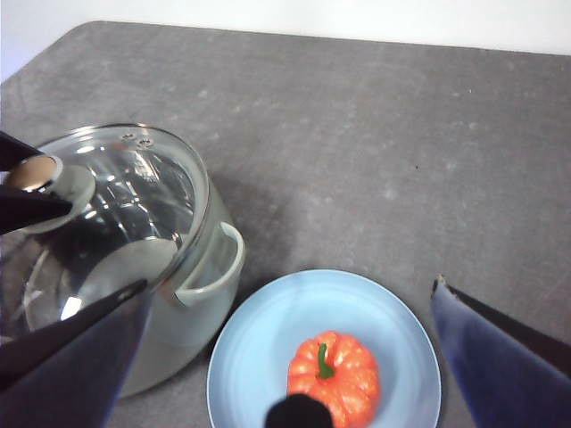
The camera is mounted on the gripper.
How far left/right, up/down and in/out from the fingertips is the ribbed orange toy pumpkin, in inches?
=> right 1.3 inches; down 6.2 inches; forward 5.3 inches
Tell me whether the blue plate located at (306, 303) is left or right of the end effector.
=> right
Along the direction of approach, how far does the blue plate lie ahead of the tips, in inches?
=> 9.2 inches
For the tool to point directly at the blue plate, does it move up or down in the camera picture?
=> down
